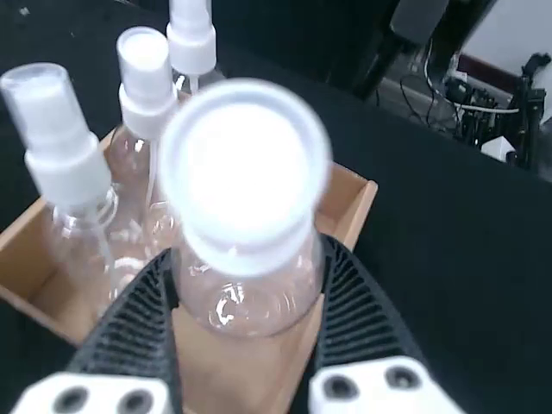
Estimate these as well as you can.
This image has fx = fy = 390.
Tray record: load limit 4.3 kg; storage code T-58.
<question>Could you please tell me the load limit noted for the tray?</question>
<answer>4.3 kg</answer>
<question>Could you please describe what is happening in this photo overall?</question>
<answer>A robot gripper is holding a clear bottle with a white top above an open, light brown tray on a black surface. More clear bottles with white tops stand beside it. Some cables and dark equipment can be seen in the background at the upper right.</answer>
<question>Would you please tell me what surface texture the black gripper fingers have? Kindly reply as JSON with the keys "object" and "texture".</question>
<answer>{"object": "gripper fingers", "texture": "ridged"}</answer>
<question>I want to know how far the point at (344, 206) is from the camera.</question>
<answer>10.2 in</answer>
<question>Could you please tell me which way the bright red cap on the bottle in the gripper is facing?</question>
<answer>The cap on that bottle is white rather than red, and it faces up toward the camera.</answer>
